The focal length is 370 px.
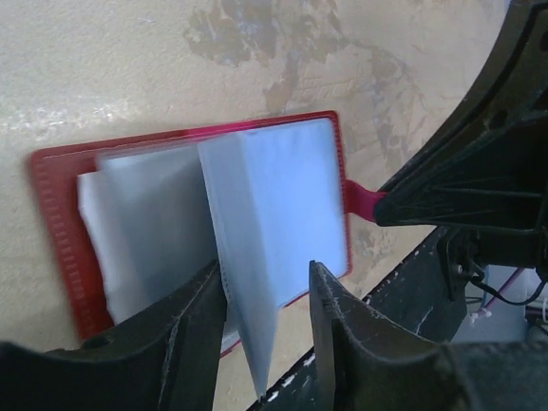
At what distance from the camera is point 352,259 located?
262 millimetres

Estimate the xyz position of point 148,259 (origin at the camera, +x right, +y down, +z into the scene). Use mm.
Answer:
(-50, 21, 148)

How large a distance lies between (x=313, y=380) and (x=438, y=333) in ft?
0.631

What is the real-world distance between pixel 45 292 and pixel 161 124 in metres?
0.076

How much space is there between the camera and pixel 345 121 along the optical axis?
0.826ft

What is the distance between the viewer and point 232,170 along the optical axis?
155 mm

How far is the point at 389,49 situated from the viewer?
296 mm

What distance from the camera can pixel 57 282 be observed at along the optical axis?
12.9 cm

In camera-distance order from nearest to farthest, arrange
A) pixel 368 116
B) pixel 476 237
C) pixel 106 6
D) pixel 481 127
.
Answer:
pixel 106 6 < pixel 481 127 < pixel 368 116 < pixel 476 237

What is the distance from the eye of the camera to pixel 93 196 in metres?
0.134

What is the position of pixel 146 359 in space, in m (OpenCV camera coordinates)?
(-0.021, 0.025, 0.061)

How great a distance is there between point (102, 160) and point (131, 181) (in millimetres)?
13

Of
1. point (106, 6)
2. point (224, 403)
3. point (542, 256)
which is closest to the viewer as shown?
point (106, 6)

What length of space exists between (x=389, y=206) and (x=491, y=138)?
0.059m

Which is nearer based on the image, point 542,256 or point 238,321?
point 238,321

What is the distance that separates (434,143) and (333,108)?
79mm

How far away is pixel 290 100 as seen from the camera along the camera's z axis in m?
0.212

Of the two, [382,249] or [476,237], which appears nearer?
[382,249]

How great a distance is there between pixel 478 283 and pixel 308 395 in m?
0.291

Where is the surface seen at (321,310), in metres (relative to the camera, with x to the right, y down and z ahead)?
(0.013, 0.028, 0.096)

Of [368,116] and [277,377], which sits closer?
[277,377]

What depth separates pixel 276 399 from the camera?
20.5cm

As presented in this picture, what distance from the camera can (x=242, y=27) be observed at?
0.186 m
